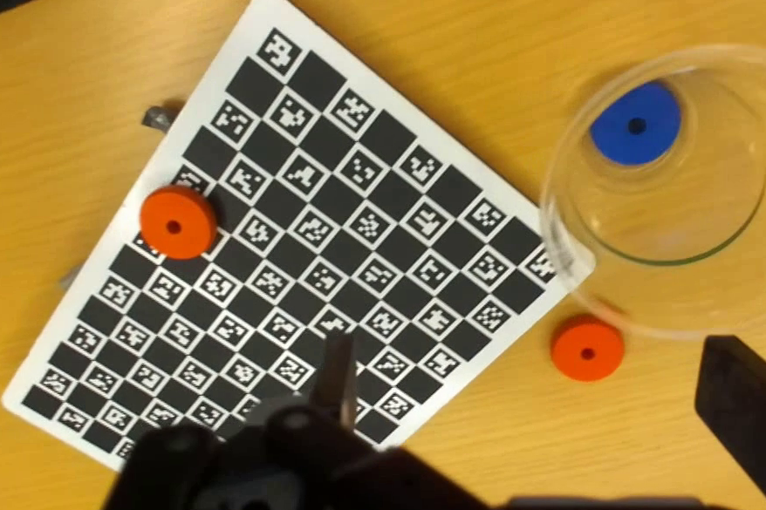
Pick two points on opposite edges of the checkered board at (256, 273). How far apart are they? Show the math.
Physical span: about 20.0 cm
Edge pixels: (129, 192), (451, 398)
Span in the image = sqrt((451 - 129)^2 + (398 - 192)^2) = 382 px
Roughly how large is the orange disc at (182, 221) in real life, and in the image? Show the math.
Physical span: about 3.8 cm
Edge pixels: (140, 221), (216, 221)
Span in the image = 216 - 140 = 76 px
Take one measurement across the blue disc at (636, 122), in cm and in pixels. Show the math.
Physical span: about 3.2 cm
Edge pixels: (618, 98), (661, 155)
Span in the image = sqrt((661 - 618)^2 + (155 - 98)^2) = 71 px
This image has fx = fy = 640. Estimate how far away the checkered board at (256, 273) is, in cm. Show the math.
Distance from the camera = focal length * physical span / span in the image = 640 * 20.0 / 382 = 33.5 cm
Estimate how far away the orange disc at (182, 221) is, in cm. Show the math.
Distance from the camera = focal length * physical span / span in the image = 640 * 3.8 / 76 = 32.0 cm
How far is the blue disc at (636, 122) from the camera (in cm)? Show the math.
Distance from the camera = focal length * physical span / span in the image = 640 * 3.2 / 71 = 28.8 cm
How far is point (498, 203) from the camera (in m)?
0.305
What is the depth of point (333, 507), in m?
0.095
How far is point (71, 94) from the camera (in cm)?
32.1
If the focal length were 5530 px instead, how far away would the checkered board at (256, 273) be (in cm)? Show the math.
Distance from the camera = focal length * physical span / span in the image = 5530 * 20.0 / 382 = 289.5 cm
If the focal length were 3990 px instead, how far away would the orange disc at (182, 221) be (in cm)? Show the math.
Distance from the camera = focal length * physical span / span in the image = 3990 * 3.8 / 76 = 199.5 cm
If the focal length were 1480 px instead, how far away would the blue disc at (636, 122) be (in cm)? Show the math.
Distance from the camera = focal length * physical span / span in the image = 1480 * 3.2 / 71 = 66.7 cm
